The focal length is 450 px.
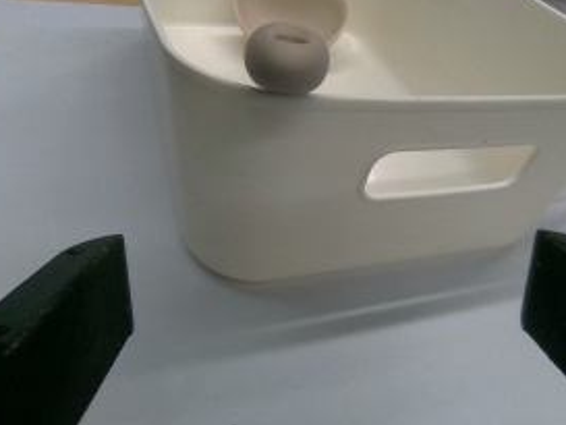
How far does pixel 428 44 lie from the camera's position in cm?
31.8

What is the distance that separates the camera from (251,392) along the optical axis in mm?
163

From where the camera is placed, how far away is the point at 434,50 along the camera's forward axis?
0.312 metres

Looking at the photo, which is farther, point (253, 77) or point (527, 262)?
point (527, 262)

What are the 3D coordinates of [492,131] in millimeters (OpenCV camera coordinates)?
(72, -28, 155)

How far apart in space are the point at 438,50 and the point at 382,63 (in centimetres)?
6.1

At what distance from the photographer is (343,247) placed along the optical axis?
0.188m

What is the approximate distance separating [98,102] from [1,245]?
11.8 cm

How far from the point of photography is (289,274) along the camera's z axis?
7.71 inches

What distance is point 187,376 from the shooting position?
163mm

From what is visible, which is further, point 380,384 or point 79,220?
point 79,220

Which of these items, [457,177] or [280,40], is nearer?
[280,40]

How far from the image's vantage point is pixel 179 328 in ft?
0.580

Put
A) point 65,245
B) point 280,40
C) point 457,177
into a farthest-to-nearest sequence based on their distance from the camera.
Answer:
1. point 457,177
2. point 65,245
3. point 280,40

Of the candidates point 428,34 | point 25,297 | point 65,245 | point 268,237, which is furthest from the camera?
point 428,34

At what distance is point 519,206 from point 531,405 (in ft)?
0.275

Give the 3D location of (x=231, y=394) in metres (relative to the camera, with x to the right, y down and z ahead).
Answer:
(-0.019, 0.066, 0.161)

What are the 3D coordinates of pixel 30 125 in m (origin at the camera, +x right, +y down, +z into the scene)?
(-0.141, -0.048, 0.250)

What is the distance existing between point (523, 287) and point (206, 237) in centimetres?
15.8

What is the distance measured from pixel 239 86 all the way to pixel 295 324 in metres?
0.104

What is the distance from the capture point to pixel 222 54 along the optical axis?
0.339m

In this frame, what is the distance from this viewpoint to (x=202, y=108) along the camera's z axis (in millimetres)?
133

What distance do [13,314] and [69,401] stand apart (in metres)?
0.018
